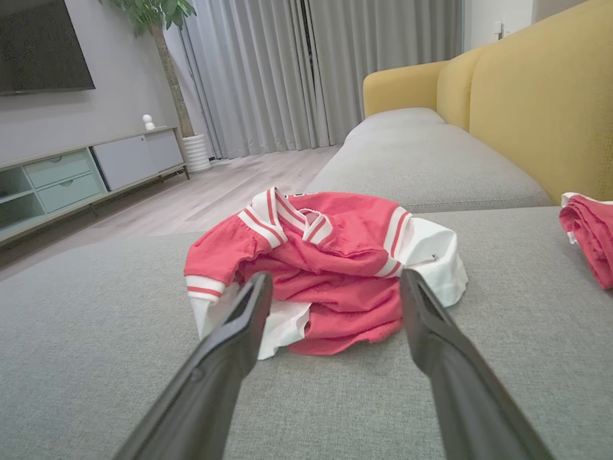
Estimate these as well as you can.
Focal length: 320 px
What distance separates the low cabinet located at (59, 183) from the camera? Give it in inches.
79.8

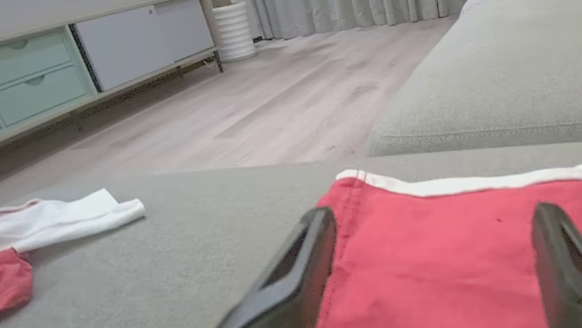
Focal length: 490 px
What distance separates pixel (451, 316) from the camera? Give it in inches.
7.1

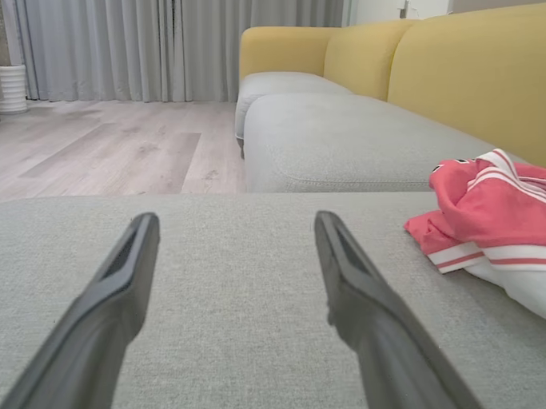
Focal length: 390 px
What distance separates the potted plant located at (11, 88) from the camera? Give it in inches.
109.0

